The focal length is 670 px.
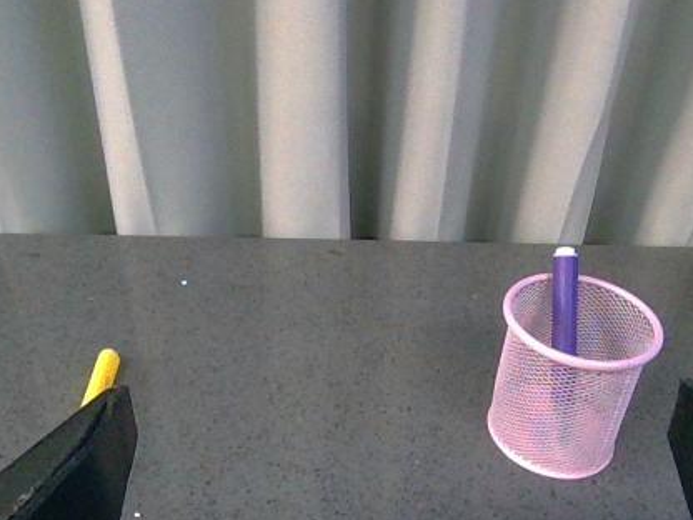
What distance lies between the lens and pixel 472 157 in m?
0.638

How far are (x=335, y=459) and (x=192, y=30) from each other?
378 millimetres

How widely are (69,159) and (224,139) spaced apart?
156 mm

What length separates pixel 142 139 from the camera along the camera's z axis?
1.935ft

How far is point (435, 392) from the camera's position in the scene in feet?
1.549

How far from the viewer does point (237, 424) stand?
437mm

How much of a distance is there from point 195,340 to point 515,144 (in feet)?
1.190

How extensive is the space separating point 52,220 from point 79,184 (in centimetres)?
4.6

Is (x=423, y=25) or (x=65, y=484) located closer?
(x=65, y=484)

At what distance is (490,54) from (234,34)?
0.746ft

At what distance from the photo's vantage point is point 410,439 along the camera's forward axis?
0.432 m

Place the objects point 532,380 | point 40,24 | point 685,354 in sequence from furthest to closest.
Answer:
point 40,24, point 685,354, point 532,380

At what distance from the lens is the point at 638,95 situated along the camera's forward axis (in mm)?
642

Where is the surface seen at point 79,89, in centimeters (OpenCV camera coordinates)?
(-25.1, -16.0, 61.8)

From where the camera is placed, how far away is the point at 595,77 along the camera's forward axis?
0.571 m

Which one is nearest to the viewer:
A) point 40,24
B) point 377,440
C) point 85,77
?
point 377,440

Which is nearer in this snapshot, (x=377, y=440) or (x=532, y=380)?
(x=532, y=380)

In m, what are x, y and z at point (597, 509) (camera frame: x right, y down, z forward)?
(0.146, 0.146, 0.387)

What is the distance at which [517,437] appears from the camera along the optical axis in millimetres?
413

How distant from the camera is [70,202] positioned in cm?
66.7

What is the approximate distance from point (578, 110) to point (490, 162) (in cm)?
10.6

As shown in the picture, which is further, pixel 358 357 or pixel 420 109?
pixel 420 109

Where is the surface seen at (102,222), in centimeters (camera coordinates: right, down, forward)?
(-25.5, -3.9, 69.0)
